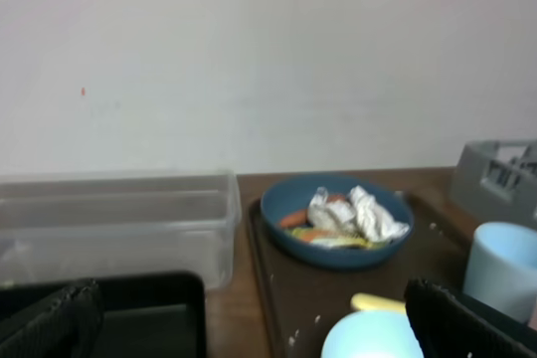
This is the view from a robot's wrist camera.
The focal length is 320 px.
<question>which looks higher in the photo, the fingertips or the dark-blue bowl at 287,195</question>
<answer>the dark-blue bowl at 287,195</answer>
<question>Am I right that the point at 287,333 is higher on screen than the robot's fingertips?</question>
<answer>no</answer>
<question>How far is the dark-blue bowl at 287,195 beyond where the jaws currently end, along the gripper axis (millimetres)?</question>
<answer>377 mm</answer>
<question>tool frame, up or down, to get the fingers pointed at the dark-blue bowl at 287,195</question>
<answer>down</answer>
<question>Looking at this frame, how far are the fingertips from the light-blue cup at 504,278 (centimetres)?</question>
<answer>32 cm</answer>
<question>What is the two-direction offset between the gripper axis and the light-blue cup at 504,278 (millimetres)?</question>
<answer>right by 236 mm, down by 142 mm</answer>
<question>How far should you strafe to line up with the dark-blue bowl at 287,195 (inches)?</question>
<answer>right by 2 in</answer>
